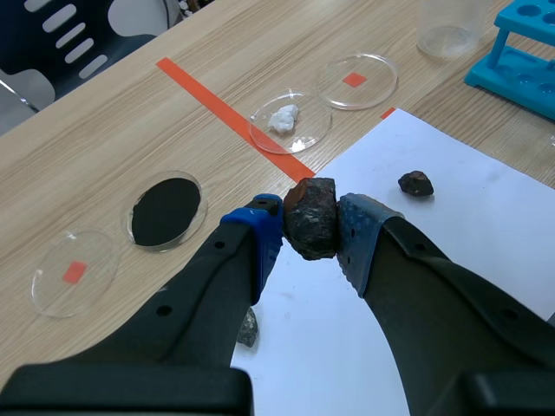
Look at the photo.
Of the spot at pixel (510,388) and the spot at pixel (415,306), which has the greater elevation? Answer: The spot at pixel (510,388)
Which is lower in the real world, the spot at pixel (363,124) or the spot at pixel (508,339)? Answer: The spot at pixel (363,124)
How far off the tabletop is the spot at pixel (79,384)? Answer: 21.7 cm
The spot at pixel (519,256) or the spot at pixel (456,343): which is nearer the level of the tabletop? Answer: The spot at pixel (519,256)
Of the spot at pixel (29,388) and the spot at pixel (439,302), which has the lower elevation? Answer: The spot at pixel (439,302)
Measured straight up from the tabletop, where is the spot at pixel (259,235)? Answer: 16.8 cm
